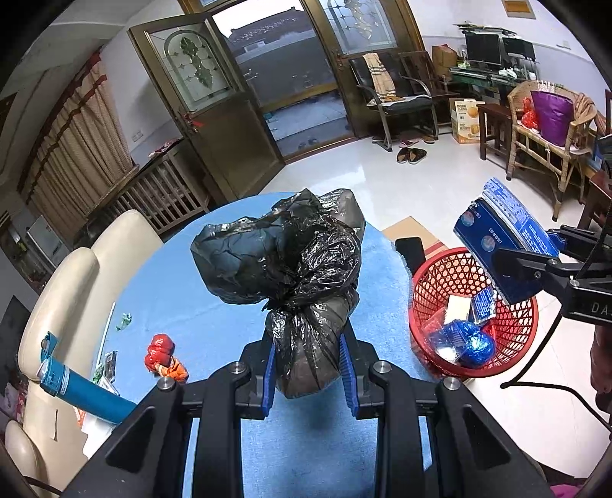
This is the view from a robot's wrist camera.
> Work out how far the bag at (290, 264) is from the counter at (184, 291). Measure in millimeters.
504 mm.
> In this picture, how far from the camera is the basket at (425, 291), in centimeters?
38.8 cm.
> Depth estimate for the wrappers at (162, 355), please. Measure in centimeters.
35.7 cm.
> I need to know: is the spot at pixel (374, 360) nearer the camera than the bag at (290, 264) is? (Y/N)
Y.
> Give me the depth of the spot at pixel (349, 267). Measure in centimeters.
11.1 cm.
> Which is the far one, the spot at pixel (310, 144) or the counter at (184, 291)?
The spot at pixel (310, 144).
